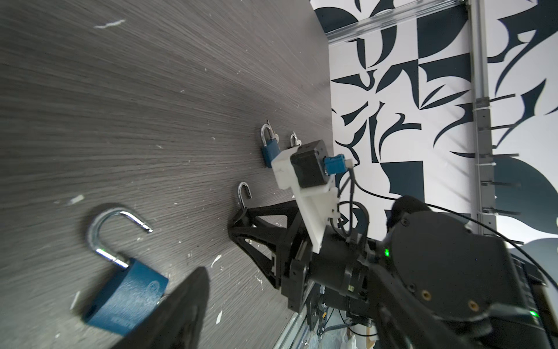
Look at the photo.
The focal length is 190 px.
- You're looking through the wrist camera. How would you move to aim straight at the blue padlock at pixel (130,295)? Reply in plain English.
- Just 10.6 cm to the left and 4.6 cm down.
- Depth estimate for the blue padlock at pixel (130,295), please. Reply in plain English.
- 13.4 cm or so.
